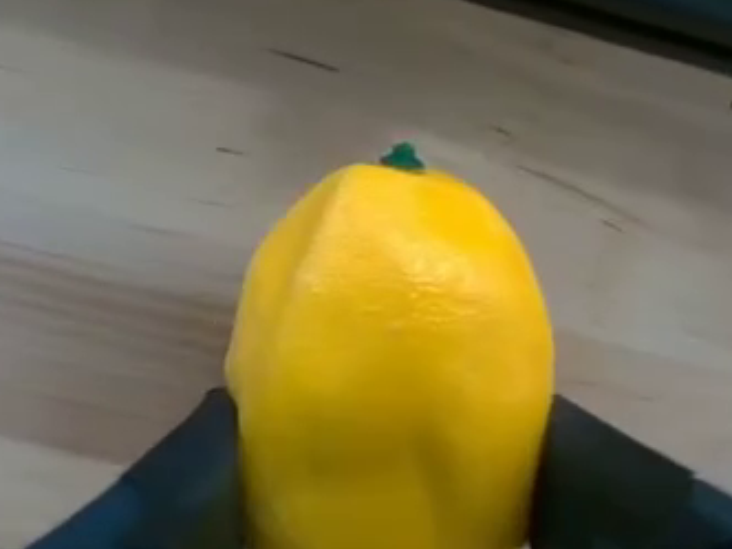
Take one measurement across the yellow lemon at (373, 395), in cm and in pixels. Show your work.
Physical size ≈ 4.2 cm
Edges: (230, 395), (552, 395)
Size in the image = 552 − 230 = 322 px
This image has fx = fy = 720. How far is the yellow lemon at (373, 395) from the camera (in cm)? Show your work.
Distance from the camera = focal length × physical size / size in the image = 720 × 4.2 / 322 = 9.4 cm
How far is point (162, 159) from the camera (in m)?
0.13
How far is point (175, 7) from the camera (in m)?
0.13
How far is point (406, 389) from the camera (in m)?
0.09
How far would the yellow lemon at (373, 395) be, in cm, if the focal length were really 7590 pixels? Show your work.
Distance from the camera = focal length × physical size / size in the image = 7590 × 4.2 / 322 = 99.0 cm
